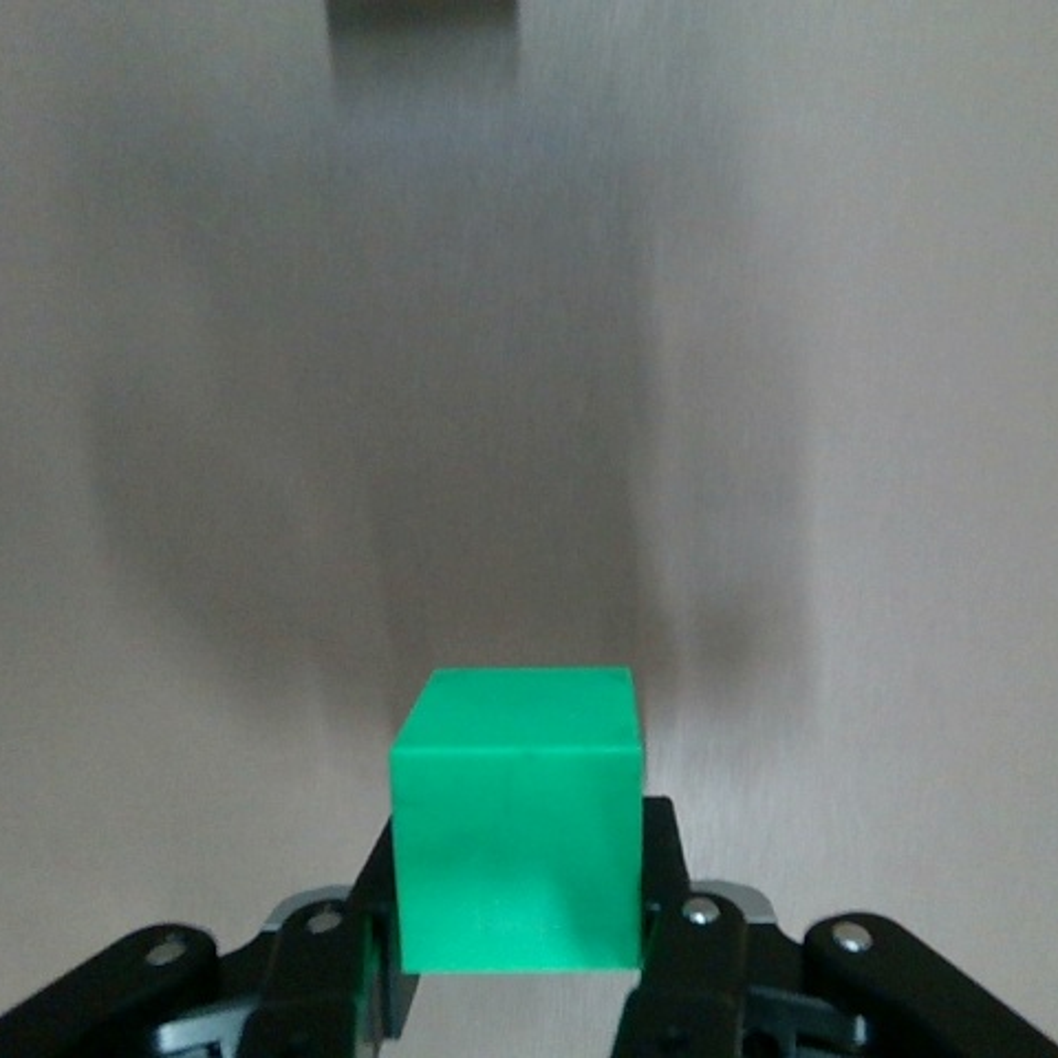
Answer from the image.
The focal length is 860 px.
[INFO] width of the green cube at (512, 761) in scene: 3.4 cm
